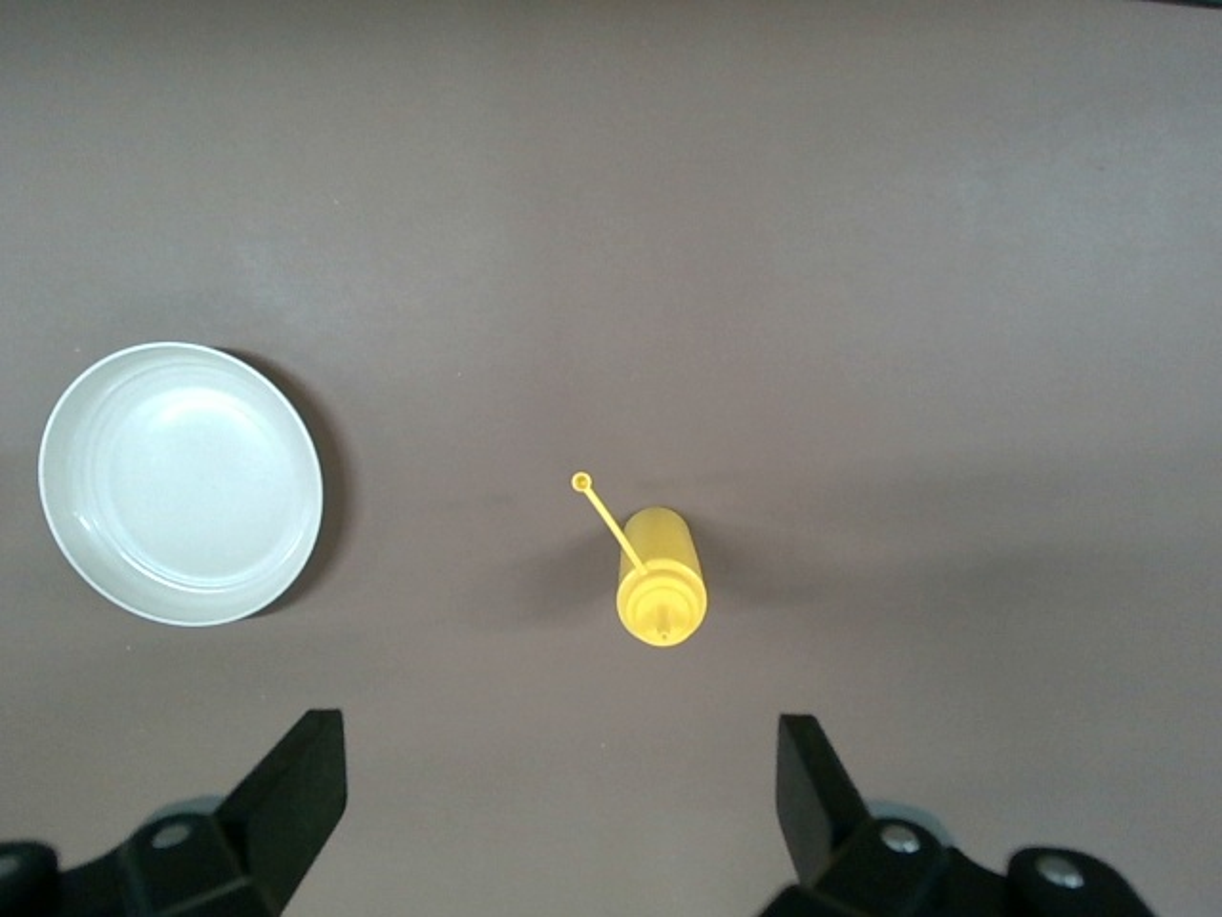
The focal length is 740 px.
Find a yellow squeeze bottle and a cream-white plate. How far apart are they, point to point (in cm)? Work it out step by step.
Yellow squeeze bottle: pixel (659, 600), depth ≈ 37.7 cm
Cream-white plate: pixel (180, 478), depth ≈ 52.4 cm
Difference in the image plane ≈ 33.8 cm
Depth difference = 52.4 - 37.7 = 14.7 cm
Straight-line distance = √(difference in the image plane² + depth difference²) = √(33.8² + 14.7²) = 36.9 cm
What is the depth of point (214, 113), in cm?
49.3
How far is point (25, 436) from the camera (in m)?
0.529
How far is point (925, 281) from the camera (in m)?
0.494
